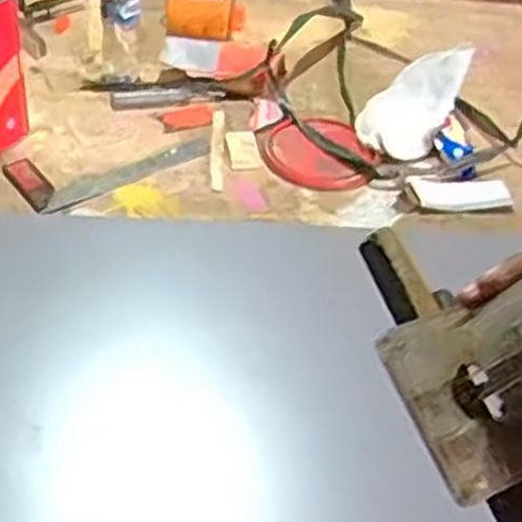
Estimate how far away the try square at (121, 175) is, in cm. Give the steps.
Endpoints: (2, 173), (209, 148)
Actual span: about 31.9 cm
Apparent span = sqrt((209 - 2)^2 + (173 - 148)^2) = 209 px
Focal length: about 830 px
Distance = focal length * actual span / apparent span = 830 * 31.9 / 209 = 126.7 cm
